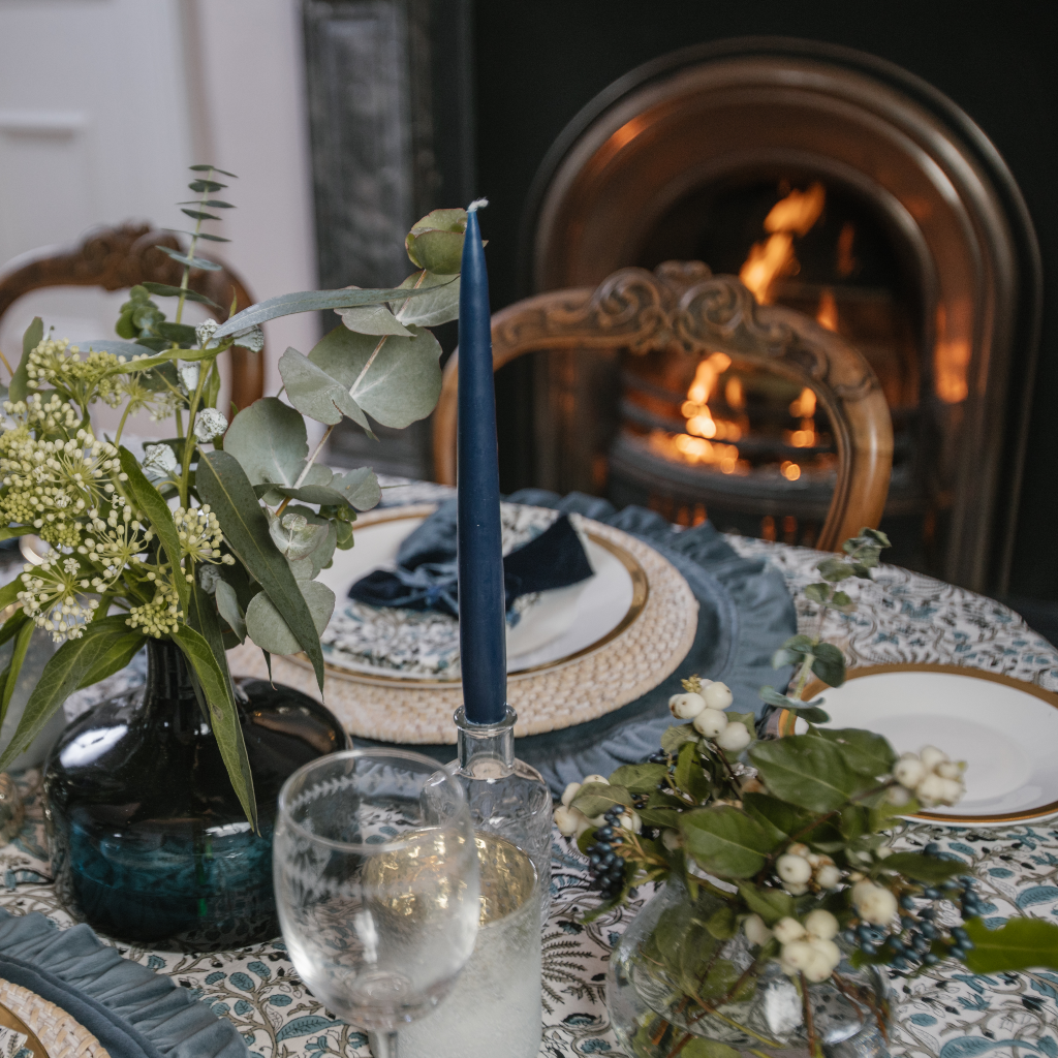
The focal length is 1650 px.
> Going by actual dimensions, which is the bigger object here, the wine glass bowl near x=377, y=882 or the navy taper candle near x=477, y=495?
Going with the navy taper candle.
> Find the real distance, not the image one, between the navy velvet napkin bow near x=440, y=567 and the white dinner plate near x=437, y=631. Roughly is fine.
Best guess: 3 in.
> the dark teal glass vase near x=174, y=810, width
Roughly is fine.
Around 6 in, I'd say.
